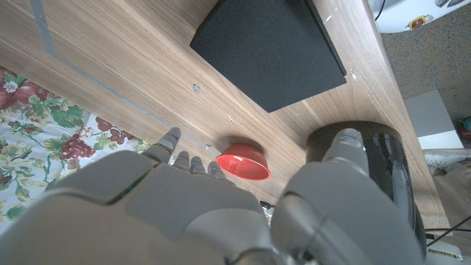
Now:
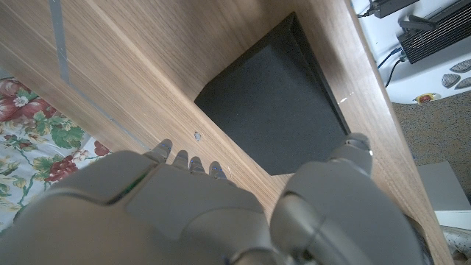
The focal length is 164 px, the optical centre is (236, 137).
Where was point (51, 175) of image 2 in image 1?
[65, 153]
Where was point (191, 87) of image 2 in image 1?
[184, 34]
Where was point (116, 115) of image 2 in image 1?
[112, 83]
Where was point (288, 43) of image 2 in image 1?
out of view
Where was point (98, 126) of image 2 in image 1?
[96, 100]
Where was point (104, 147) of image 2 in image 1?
[106, 122]
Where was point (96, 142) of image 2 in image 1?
[97, 118]
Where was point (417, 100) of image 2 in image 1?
[410, 26]
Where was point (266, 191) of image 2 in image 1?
[265, 132]
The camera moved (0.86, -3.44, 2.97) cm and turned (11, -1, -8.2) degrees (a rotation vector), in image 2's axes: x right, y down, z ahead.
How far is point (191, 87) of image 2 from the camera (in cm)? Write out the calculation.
Match in image 1: (184, 34)
Lens distortion: small, but non-square pixels can throw off triangulation
Depth by eye ≈ 23.8 cm
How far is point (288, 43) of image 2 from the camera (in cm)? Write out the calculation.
Match in image 1: out of view, so can't triangulate
Depth by eye ≈ 13.0 cm
